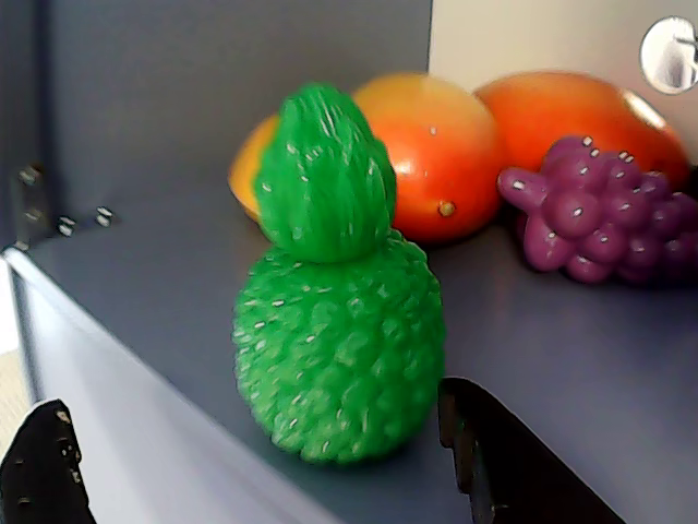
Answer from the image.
The camera sees pixel x=664, y=223 at a depth of 9.5 inches.
